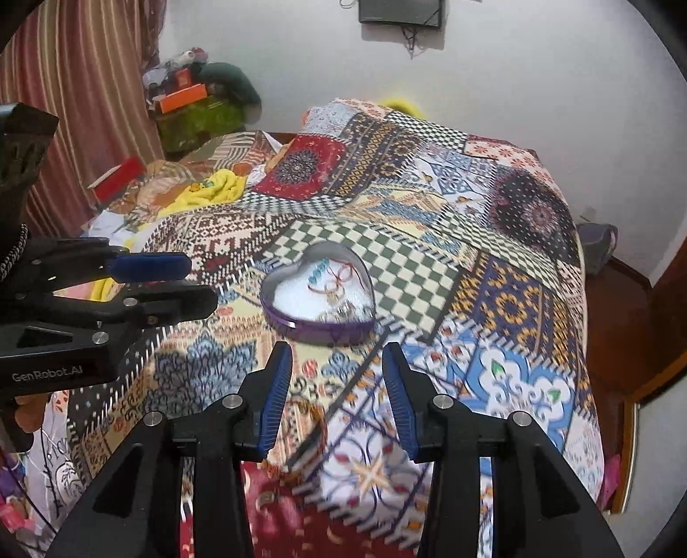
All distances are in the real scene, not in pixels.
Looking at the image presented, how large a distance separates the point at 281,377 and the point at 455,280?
0.785 feet

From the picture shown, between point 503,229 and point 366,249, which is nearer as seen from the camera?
point 366,249

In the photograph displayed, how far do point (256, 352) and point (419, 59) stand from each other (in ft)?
4.713

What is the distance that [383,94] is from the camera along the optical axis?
118.6 centimetres

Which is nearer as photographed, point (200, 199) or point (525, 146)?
point (200, 199)

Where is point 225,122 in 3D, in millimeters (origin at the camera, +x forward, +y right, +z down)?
(1386, -729, -988)

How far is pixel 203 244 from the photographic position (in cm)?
31.3

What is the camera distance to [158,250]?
0.345 meters

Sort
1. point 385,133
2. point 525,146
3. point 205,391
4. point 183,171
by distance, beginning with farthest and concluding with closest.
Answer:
point 525,146 → point 183,171 → point 385,133 → point 205,391

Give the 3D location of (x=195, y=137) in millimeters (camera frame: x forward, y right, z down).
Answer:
(1260, -857, -837)

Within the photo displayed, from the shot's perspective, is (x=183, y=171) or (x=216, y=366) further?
(x=183, y=171)

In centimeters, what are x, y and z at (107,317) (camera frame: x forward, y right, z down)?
(7.9, -9.7, 1.5)

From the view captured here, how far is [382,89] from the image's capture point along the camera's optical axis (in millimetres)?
1165

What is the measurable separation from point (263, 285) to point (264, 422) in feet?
0.542

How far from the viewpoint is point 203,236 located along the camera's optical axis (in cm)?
32.7

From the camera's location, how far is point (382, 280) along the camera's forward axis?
283mm

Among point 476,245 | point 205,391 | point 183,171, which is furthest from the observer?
point 183,171

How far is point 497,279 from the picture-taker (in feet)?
0.943

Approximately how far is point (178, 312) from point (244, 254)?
208 mm

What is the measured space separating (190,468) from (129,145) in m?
1.958

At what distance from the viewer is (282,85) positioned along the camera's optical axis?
1.311 m

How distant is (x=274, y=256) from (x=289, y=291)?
3.05 inches

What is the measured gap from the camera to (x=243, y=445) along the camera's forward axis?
0.061 metres
